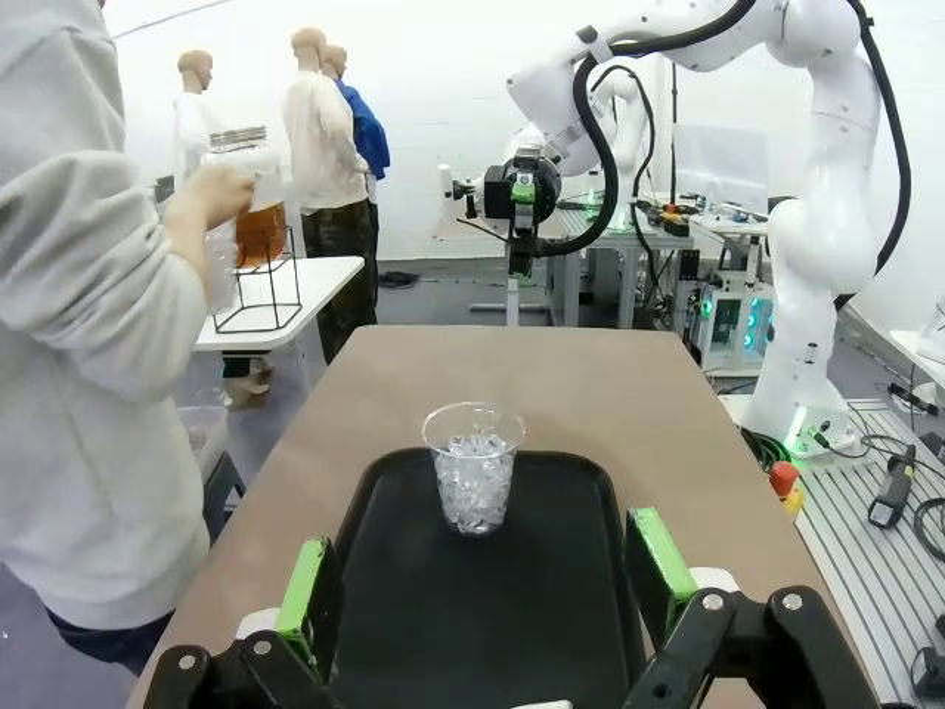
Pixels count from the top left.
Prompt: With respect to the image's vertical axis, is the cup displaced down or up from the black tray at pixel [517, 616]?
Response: up

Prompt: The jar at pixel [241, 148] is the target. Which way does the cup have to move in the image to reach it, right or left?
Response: left

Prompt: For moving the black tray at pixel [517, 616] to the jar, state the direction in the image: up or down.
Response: up

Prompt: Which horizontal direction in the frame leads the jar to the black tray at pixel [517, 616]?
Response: right

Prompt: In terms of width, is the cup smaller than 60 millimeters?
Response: no

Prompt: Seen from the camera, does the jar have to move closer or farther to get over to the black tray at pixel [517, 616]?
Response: closer

